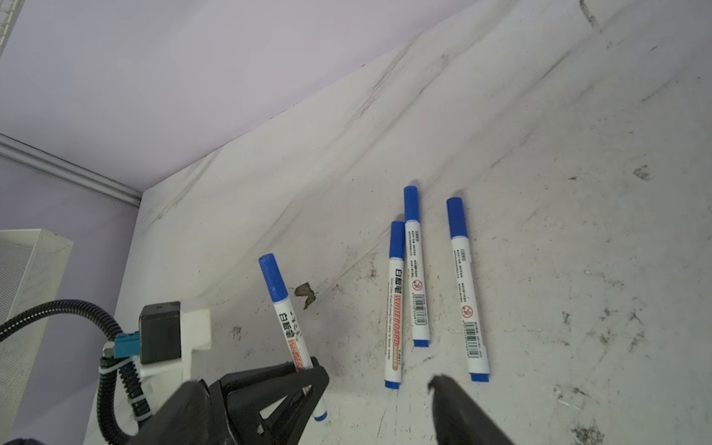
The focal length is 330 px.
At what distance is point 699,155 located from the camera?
0.24 m

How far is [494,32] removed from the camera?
0.34 meters

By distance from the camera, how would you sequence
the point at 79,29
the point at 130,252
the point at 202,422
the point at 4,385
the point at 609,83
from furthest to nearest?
the point at 130,252 > the point at 4,385 > the point at 79,29 > the point at 609,83 > the point at 202,422

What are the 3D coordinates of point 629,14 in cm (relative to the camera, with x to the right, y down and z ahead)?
(21.3, -15.5, 28.1)

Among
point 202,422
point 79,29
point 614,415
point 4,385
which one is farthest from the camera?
point 4,385

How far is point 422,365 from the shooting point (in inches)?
11.34

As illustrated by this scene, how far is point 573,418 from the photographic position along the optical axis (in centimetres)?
23.2

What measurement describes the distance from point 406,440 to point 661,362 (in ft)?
0.57

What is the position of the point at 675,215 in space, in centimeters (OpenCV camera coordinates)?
(20.0, -0.5, 23.6)

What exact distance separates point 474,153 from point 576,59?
0.10 m

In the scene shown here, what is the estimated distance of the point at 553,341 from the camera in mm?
249

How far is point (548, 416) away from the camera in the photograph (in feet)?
0.78

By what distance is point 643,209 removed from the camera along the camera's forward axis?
244 millimetres

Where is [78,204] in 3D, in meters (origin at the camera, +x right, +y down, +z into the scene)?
(-0.609, -0.036, 0.639)

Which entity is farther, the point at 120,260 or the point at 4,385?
the point at 120,260

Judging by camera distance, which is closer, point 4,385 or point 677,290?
point 677,290

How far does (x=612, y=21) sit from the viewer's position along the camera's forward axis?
0.939ft

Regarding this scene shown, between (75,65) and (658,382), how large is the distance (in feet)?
2.21

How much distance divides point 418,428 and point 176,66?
1.599 ft

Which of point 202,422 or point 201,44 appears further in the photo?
point 201,44

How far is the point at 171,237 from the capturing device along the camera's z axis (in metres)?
0.58

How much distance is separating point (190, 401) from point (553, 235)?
266mm

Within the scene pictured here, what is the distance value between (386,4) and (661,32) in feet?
0.76
